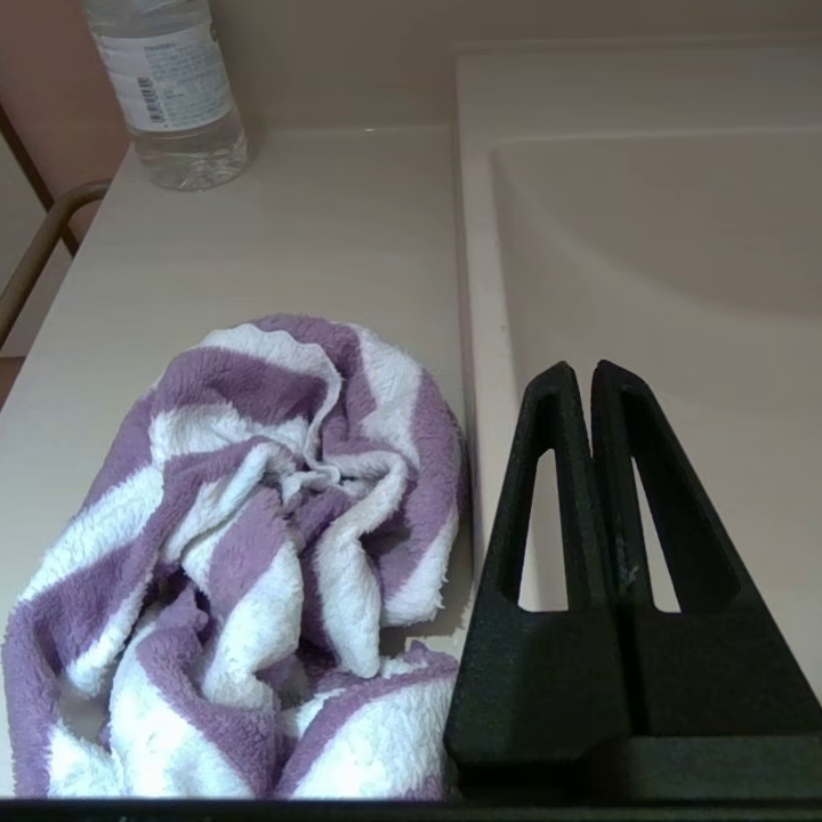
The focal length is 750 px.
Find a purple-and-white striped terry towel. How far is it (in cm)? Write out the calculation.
Location: (256, 540)
Edges: (47, 554), (447, 558)
Apparent span = sqrt((447 - 47)^2 + (558 - 554)^2) = 400 px
Actual span ≈ 12.6 cm
Depth = focal length * actual span / apparent span = 750 * 12.6 / 400 = 23.6 cm
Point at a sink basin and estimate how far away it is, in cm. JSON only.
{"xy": [727, 241], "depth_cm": 46.3}
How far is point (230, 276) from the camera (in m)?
0.440
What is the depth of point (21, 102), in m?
0.530
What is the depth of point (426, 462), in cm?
26.2
